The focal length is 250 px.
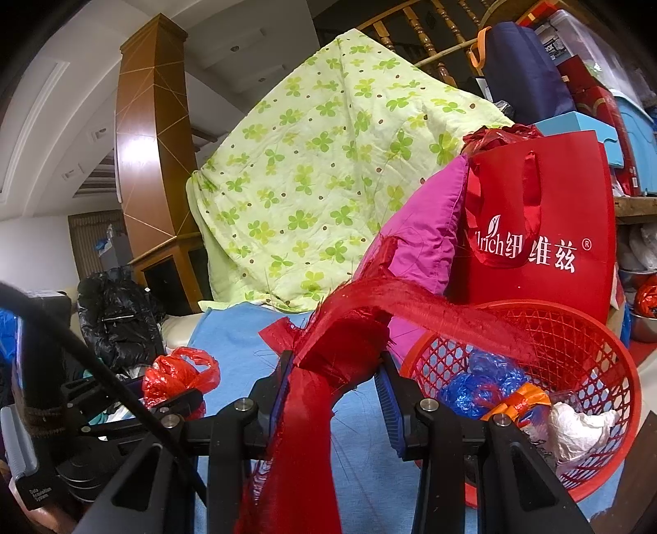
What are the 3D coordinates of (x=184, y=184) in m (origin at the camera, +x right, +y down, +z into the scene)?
(-0.808, -0.573, 1.116)

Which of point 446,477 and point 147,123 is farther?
point 147,123

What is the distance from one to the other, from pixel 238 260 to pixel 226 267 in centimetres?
18.6

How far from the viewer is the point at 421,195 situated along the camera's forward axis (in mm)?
431

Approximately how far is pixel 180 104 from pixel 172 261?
1057mm

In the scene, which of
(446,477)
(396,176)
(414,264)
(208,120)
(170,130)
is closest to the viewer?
(446,477)

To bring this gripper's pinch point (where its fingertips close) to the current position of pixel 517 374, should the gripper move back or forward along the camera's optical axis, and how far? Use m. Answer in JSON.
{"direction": "forward", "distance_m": 0.069}

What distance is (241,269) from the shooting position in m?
1.18

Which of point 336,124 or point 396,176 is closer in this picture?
point 396,176

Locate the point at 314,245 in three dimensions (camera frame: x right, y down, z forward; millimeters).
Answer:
(-81, -191, 1086)

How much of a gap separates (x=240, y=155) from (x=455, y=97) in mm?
1016

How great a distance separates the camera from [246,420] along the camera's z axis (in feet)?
0.23

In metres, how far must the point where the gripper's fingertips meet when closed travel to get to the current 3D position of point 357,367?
0.02

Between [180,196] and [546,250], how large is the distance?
4.714 feet

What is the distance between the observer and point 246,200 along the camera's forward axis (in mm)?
1109

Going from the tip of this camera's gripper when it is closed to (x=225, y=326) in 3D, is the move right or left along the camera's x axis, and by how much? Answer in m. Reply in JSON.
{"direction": "left", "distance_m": 0.361}

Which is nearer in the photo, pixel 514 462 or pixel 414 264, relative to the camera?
pixel 514 462

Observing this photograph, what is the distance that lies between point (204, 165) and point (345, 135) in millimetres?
776

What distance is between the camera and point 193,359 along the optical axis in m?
0.23

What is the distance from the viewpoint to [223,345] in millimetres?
724

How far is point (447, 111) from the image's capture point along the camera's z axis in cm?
51.0

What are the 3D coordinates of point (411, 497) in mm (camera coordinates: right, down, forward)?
(82, 218, 188)

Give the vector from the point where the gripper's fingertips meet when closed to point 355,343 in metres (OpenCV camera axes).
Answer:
(0.009, -0.013, -0.022)

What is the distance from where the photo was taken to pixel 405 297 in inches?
3.56

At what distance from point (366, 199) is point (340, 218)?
0.506ft

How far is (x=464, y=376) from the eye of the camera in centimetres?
22.0

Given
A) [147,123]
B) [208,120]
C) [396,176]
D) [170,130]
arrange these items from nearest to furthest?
1. [396,176]
2. [147,123]
3. [170,130]
4. [208,120]
